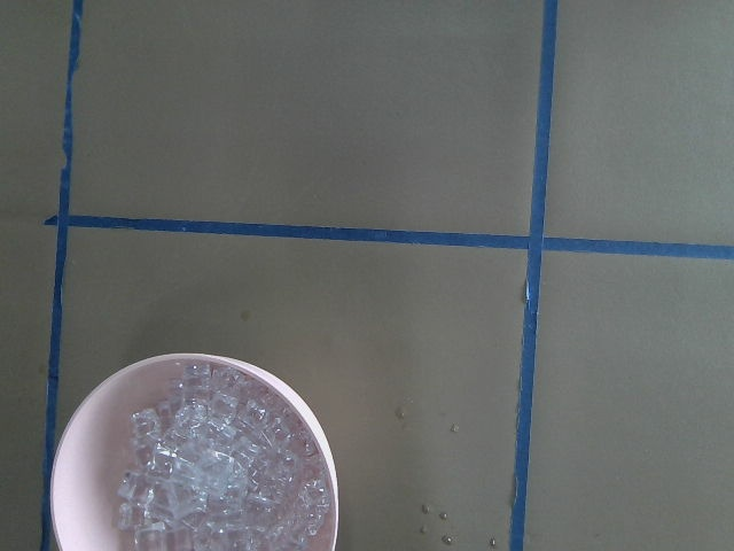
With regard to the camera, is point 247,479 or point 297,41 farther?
point 297,41

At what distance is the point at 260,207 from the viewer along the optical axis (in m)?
0.445

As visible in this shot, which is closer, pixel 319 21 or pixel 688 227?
pixel 688 227

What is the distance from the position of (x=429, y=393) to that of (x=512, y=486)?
96 mm

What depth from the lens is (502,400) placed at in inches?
16.45

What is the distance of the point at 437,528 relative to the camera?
0.424m

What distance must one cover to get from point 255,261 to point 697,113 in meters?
0.364

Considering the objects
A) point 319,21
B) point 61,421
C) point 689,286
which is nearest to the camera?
point 689,286

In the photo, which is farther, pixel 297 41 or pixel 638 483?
pixel 297 41

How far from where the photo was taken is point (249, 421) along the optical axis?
401 millimetres

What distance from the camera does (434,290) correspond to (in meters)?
0.425

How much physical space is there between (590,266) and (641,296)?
0.144ft

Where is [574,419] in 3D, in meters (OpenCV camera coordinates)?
(0.159, 0.113, 0.410)

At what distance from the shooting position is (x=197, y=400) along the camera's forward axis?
40.6 cm

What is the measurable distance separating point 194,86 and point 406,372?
11.82 inches

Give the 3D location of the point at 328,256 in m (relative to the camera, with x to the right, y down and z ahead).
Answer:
(-0.033, -0.014, 0.437)

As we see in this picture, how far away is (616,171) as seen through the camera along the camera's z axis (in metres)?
0.406

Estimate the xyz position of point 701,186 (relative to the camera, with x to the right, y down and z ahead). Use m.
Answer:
(0.250, -0.066, 0.398)

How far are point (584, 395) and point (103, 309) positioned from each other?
0.407 m

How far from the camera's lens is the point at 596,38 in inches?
16.06

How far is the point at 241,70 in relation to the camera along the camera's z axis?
0.447 meters

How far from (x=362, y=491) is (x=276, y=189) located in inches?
10.16

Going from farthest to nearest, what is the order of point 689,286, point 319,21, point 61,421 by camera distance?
point 61,421
point 319,21
point 689,286
